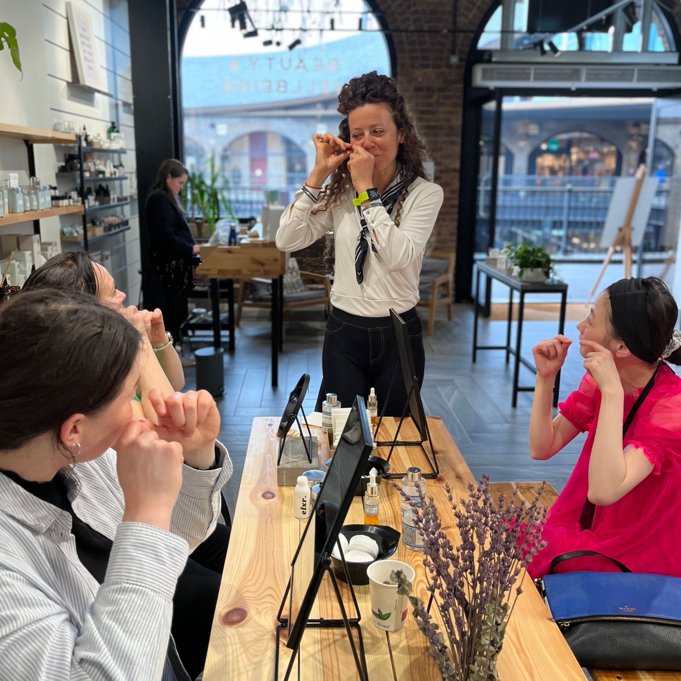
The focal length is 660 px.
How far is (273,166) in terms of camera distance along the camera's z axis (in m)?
8.74

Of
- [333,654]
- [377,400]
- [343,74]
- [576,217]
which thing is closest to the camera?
[333,654]

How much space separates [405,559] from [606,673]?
0.47 meters

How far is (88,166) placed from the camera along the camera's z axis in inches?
204

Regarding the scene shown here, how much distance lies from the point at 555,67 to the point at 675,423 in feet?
20.9

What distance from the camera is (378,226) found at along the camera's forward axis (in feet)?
7.15

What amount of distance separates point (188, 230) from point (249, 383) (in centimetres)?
163

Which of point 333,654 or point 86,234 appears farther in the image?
point 86,234

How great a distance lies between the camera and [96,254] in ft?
18.9

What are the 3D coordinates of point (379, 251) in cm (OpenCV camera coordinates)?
(13, -30, 221)

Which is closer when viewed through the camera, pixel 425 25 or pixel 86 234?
pixel 86 234

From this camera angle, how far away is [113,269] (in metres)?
6.37

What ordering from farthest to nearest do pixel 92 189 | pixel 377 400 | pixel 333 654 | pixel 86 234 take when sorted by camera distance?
pixel 92 189 → pixel 86 234 → pixel 377 400 → pixel 333 654

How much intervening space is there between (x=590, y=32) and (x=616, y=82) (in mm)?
605

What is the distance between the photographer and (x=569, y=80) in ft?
23.2

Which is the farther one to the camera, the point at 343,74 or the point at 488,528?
the point at 343,74

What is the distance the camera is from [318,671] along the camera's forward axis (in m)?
1.12

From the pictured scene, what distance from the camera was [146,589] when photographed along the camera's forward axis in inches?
35.9

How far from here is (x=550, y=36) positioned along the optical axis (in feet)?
21.6

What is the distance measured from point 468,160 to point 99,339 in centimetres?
741

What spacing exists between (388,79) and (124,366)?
1624mm

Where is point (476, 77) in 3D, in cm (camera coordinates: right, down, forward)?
(149, -288, 725)

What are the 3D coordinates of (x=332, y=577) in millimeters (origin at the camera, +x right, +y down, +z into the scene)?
(-12, 390, 1089)
